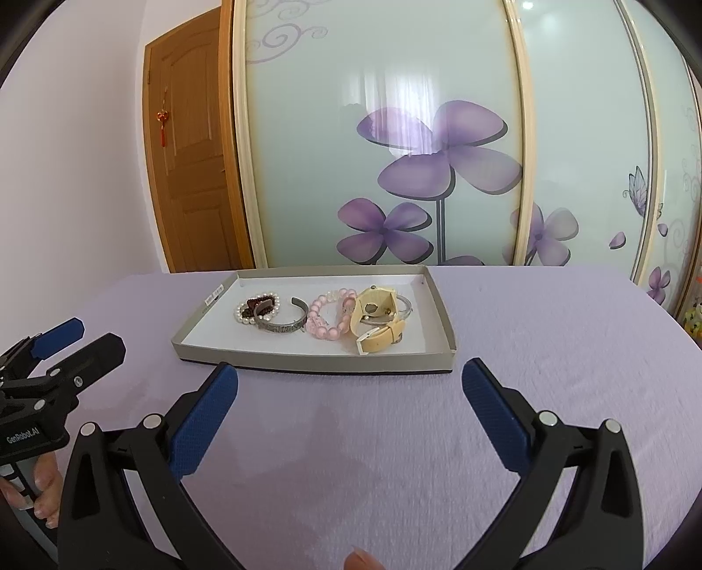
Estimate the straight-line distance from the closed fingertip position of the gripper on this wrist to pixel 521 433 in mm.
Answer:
86

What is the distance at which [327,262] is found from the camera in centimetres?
82.7

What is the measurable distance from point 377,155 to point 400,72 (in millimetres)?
257

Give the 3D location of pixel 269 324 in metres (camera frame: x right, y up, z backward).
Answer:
(-0.093, -0.045, -0.299)

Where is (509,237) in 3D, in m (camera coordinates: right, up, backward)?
(0.494, 0.146, -0.731)

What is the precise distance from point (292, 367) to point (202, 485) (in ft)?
0.452

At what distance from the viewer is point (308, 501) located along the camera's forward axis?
133 mm

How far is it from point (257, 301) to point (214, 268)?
1.351 meters

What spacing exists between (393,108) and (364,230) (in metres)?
0.360

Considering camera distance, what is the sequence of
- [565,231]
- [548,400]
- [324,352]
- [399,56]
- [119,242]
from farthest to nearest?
[119,242], [565,231], [399,56], [324,352], [548,400]

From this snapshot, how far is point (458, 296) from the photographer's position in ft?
1.163

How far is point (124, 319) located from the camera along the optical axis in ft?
1.123

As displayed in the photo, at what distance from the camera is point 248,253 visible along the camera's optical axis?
805 mm

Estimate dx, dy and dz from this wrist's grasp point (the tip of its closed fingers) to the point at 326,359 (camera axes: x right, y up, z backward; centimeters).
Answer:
(-2.2, -2.9, -10.1)

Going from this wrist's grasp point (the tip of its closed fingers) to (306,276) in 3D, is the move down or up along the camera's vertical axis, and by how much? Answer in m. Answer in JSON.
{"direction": "up", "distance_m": 0.049}

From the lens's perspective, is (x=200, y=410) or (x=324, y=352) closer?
(x=200, y=410)

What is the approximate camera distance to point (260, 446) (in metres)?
0.173

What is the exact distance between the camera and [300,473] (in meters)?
0.154

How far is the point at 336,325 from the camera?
12.37 inches

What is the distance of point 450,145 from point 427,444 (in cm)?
71.2

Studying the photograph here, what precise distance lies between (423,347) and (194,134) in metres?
1.548

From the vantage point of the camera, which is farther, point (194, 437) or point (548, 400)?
point (548, 400)

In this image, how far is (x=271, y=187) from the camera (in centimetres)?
73.0

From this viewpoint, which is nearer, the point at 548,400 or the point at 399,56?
the point at 548,400

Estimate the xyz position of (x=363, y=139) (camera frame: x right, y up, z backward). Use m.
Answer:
(0.033, 0.387, -0.648)

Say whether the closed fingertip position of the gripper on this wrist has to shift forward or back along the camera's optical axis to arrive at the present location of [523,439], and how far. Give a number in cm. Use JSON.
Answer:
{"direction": "back", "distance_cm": 7.2}

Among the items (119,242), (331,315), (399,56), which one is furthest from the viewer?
(119,242)
